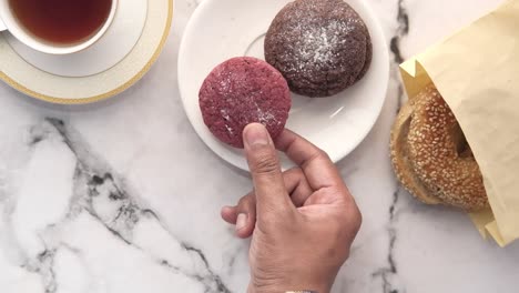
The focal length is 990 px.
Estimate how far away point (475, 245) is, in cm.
78.1
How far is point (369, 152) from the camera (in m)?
0.772
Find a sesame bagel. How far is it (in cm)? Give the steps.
Location: (435, 154)
Endpoints: (408, 102), (466, 210)
Apparent size = √((466 - 408)² + (210 - 102)²) = 123 px
Physical size ≈ 9.0 cm
Distance = focal length · physical size / apparent size = 990 · 9.0 / 123 = 72.4 cm
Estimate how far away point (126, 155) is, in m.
0.761
